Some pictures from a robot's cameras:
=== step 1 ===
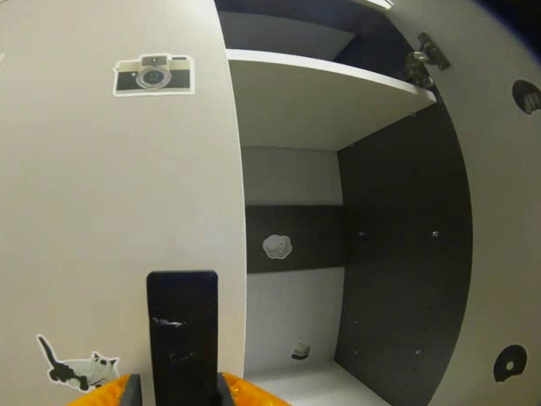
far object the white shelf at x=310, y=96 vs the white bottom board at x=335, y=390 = white bottom board
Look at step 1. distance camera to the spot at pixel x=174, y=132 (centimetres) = 15.3
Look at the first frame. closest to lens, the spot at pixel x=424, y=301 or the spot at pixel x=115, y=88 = spot at pixel x=115, y=88
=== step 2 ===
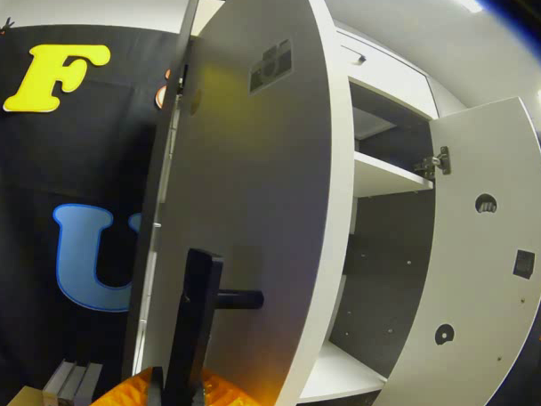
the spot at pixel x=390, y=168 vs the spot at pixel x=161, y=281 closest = spot at pixel x=161, y=281
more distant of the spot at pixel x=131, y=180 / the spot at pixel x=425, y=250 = spot at pixel x=131, y=180
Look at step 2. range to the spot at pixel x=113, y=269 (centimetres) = 62.9
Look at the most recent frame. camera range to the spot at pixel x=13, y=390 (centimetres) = 39.6
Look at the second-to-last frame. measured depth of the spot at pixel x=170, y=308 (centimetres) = 10.9
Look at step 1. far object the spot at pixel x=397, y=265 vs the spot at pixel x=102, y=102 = spot at pixel x=397, y=265
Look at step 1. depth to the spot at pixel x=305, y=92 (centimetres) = 29.3
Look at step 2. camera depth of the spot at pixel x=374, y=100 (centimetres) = 50.4
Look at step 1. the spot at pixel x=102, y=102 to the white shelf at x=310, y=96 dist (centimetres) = 22.4
